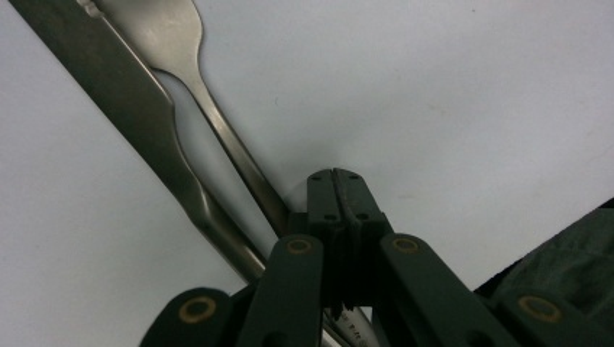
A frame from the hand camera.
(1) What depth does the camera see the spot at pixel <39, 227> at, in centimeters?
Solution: 9.5 centimeters
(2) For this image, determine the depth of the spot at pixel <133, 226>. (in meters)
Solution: 0.100 meters
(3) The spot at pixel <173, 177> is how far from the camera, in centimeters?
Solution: 9.8 centimeters
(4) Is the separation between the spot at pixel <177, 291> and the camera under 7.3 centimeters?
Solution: No
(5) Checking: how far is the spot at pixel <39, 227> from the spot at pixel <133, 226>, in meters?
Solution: 0.027 meters
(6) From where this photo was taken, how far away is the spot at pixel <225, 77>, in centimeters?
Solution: 9.3 centimeters
